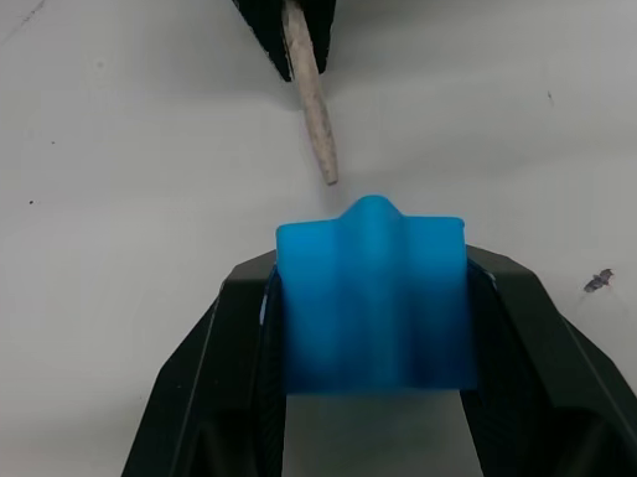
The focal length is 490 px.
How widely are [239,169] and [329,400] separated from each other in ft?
0.173

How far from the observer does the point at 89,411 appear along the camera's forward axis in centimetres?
9.3

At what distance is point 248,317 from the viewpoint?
6.9 cm

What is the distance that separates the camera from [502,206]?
10.6 cm

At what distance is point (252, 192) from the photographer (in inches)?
4.21

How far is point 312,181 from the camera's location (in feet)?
0.352

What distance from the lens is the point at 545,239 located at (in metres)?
0.103

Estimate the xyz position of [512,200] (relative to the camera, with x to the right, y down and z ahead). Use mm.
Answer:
(43, -8, 106)

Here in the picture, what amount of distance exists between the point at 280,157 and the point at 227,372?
0.059m

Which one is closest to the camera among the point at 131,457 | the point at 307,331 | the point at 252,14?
the point at 131,457

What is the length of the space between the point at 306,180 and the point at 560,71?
0.226 ft

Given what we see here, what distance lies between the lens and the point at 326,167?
104 mm

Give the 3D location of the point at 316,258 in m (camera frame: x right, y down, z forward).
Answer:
(0.000, 0.003, 0.080)

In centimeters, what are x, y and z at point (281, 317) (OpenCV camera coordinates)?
(-0.6, 1.3, 7.9)

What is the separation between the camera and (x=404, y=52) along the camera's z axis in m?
0.118

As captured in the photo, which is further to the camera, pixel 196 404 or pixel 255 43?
pixel 255 43

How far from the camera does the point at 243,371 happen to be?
62mm

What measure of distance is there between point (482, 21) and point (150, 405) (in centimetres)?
11.6

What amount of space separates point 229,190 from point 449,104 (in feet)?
0.180

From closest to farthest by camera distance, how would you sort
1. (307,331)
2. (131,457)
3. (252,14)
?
(131,457) → (307,331) → (252,14)

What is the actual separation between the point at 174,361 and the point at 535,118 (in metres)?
0.096

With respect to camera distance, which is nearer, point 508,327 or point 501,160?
point 508,327

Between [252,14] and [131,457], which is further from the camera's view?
[252,14]
